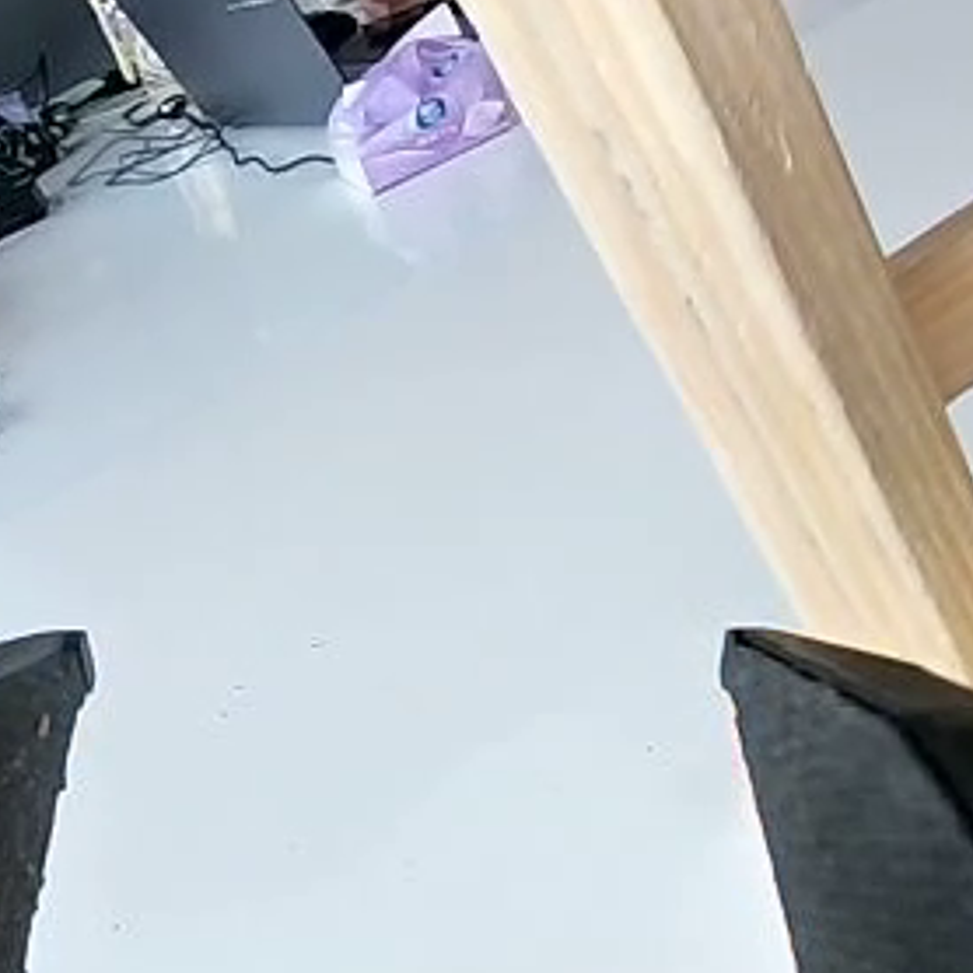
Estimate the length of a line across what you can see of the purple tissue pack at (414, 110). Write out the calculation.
Physical span ≈ 7.7 cm
Opposite edges: (389, 59), (440, 162)
Span in the image = √((440 - 389)² + (162 - 59)²) = 115 px
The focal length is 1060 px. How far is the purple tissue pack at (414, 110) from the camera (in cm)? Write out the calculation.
Distance = focal length × physical span / span in the image = 1060 × 7.7 / 115 = 71.0 cm
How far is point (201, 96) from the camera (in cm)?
102.9
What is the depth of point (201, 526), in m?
0.47
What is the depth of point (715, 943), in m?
0.24
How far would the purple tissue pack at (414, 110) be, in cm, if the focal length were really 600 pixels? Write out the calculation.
Distance = focal length × physical span / span in the image = 600 × 7.7 / 115 = 40.2 cm
